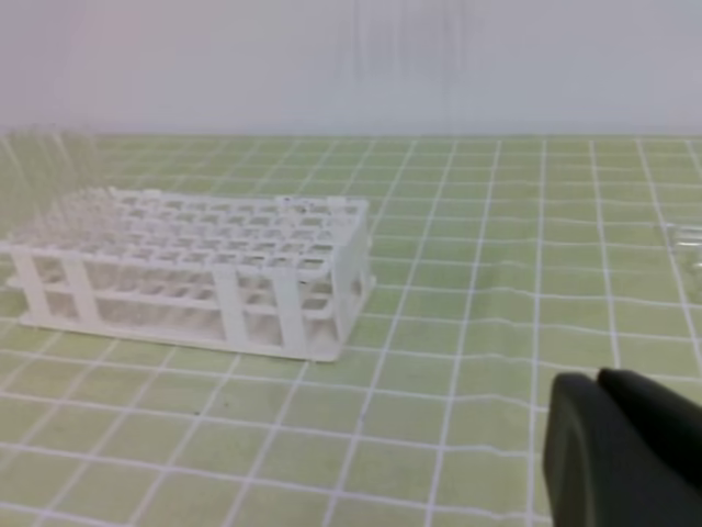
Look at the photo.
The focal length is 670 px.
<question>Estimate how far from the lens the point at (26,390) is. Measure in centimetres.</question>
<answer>43.2 centimetres</answer>
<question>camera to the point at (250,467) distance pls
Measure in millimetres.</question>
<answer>359 millimetres</answer>
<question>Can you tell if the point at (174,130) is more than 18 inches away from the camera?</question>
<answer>yes</answer>
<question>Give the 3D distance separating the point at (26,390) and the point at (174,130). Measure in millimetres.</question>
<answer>516 millimetres</answer>
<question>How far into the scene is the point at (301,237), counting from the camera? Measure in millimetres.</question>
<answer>448 millimetres</answer>
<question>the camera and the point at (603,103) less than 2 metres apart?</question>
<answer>yes</answer>
